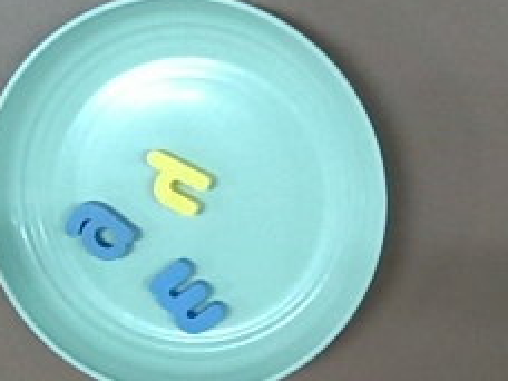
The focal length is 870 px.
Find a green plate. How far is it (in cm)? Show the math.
Location: (199, 79)
Opposite edges: (36, 50), (328, 341)
Span in the image = sqrt((328 - 36)**2 + (341 - 50)**2) = 412 px
True span ~ 19.7 cm
Distance = focal length * true span / span in the image = 870 * 19.7 / 412 = 41.6 cm
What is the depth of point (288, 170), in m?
0.428
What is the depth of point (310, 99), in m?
0.416
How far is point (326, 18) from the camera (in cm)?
42.1
